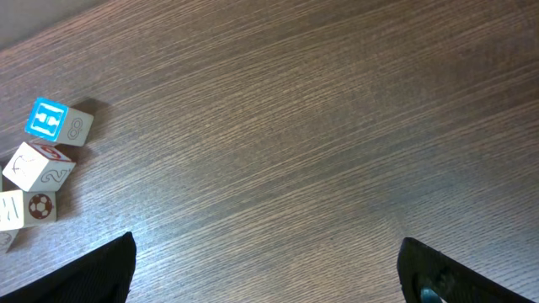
<question>In the camera image, with column numbers increasing rightward, does the red drawing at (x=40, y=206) have a larger or smaller column number than the gripper?</question>
<answer>Smaller</answer>
<question>From the camera's perspective, if the gripper moves sideways to knock the red drawing aside, is the gripper side farthest from the red drawing its right or left?</question>
<answer>Right</answer>
